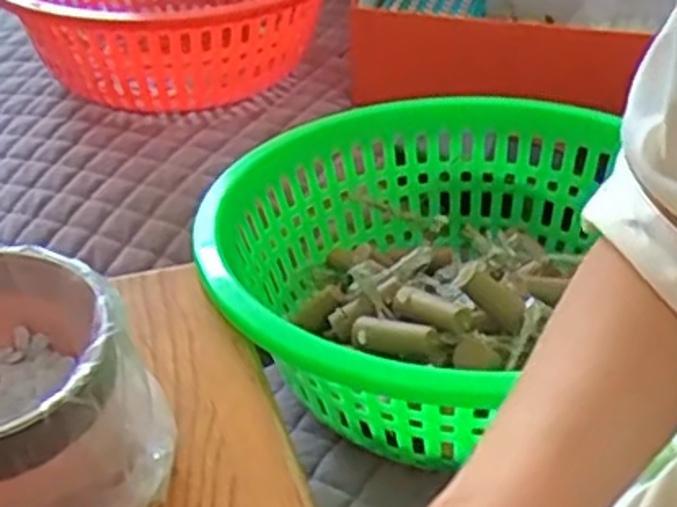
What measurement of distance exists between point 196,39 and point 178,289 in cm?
29.0

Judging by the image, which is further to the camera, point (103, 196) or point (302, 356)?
point (103, 196)

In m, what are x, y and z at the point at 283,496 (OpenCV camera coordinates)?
(-0.025, 0.109, 0.424)

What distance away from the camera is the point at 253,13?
0.734 meters

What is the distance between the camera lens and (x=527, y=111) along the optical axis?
0.682 metres

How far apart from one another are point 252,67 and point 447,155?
209 millimetres

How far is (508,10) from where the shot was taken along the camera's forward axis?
0.896 metres

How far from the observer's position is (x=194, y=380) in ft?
1.555

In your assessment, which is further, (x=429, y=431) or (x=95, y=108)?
(x=95, y=108)

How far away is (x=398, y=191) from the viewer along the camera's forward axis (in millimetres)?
704

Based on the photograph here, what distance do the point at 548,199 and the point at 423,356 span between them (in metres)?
0.207

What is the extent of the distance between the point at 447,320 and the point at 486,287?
3.8 centimetres

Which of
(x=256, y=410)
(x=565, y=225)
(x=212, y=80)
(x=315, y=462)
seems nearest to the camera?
(x=256, y=410)

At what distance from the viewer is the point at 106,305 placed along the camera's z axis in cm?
38.8

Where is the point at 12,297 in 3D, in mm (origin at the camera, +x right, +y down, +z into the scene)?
(-150, 20, 431)

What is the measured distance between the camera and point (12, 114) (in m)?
0.850

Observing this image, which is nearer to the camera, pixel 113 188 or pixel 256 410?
pixel 256 410

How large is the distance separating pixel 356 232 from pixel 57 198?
238 millimetres

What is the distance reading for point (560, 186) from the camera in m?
0.685

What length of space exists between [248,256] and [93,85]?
0.272 meters

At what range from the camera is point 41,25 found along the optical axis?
2.592 feet

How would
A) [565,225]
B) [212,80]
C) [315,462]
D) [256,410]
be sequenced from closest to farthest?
[256,410] < [315,462] < [565,225] < [212,80]

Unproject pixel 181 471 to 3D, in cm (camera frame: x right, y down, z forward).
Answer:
(-7.1, 10.0, 42.9)
